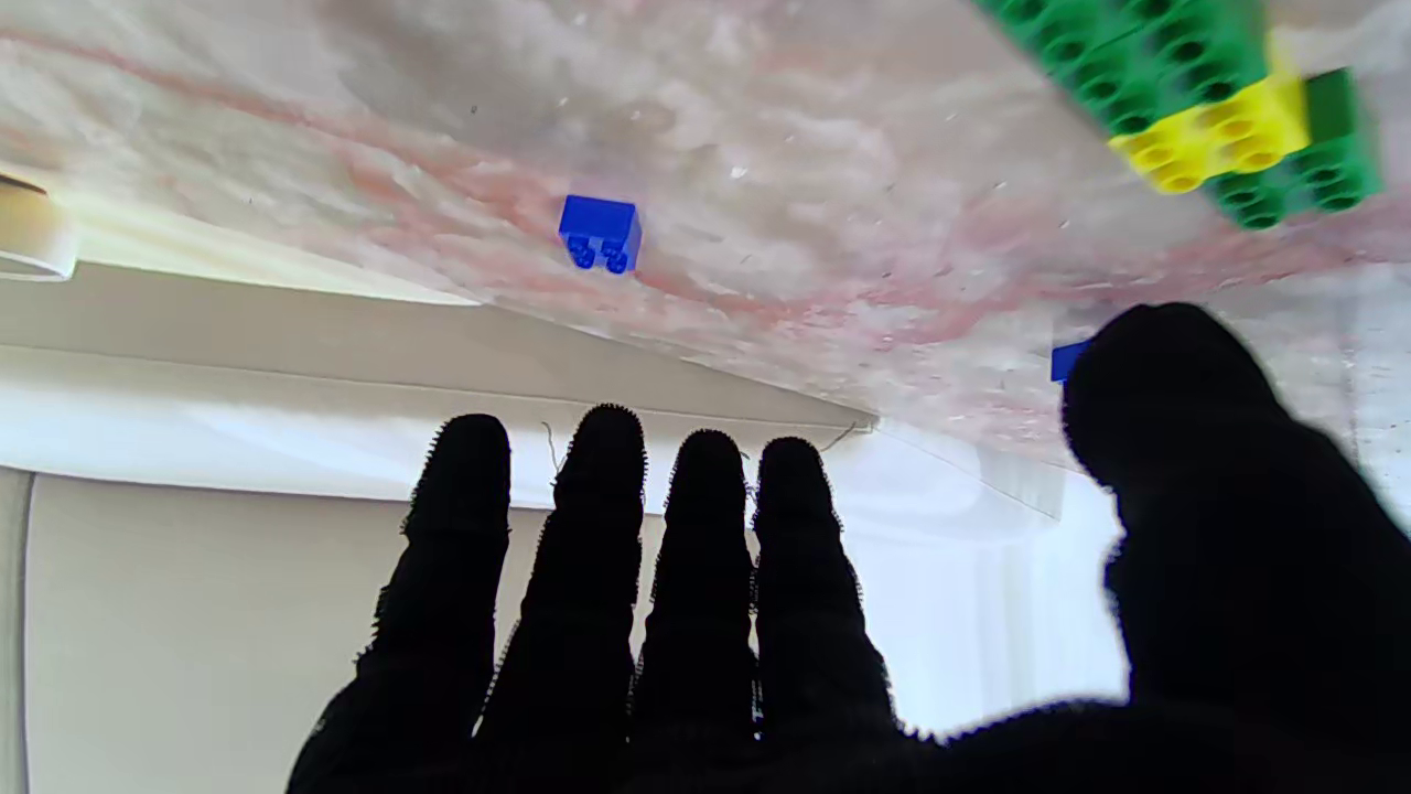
Input: How wide does the hand have to open to take the offset blue brick located at (600, 227), in meters? Answer in JSON.
Output: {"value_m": 0.037}
Input: Tell me the distance from the viewpoint to the offset blue brick located at (600, 227). Answer in meters. Answer in JSON.
Output: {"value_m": 0.270}
